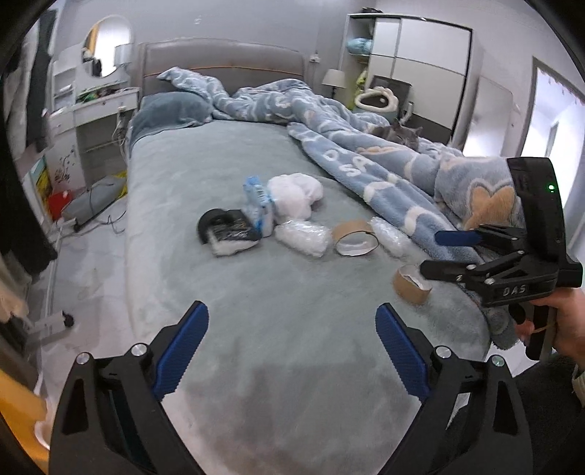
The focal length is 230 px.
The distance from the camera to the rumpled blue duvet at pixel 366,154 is 46.5 centimeters.
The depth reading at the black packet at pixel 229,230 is 25.5 centimeters.
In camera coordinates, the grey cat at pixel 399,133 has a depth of 59.8 centimeters.
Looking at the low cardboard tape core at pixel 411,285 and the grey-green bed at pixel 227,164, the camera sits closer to the low cardboard tape core.
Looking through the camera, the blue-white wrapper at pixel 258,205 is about 26.6 centimeters away.
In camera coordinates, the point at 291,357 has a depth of 16.4 centimeters.
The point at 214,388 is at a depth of 13.7 centimeters.
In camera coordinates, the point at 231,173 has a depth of 43.2 centimeters.
